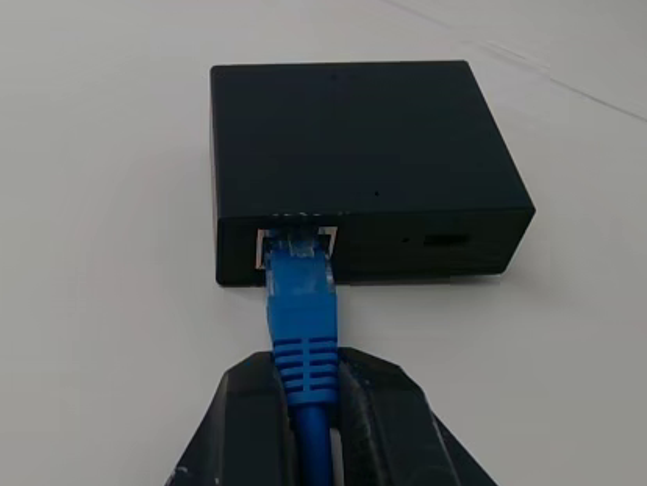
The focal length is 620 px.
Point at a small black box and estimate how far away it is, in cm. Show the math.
Pixel: (386, 155)
Edge pixels: (215, 176), (514, 167)
Size in the image = sqrt((514 - 215)^2 + (176 - 167)^2) = 299 px
True size: about 5.8 cm
Distance = focal length * true size / size in the image = 620 * 5.8 / 299 = 12.0 cm
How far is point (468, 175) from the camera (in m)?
0.117
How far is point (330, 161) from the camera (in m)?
0.117
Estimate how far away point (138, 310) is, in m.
0.122
